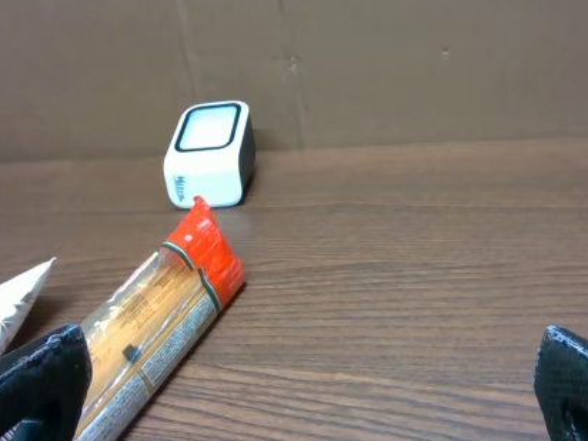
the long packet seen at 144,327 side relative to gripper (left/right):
left
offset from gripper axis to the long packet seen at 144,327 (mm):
left: 107, then down: 137
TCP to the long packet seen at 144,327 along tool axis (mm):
159
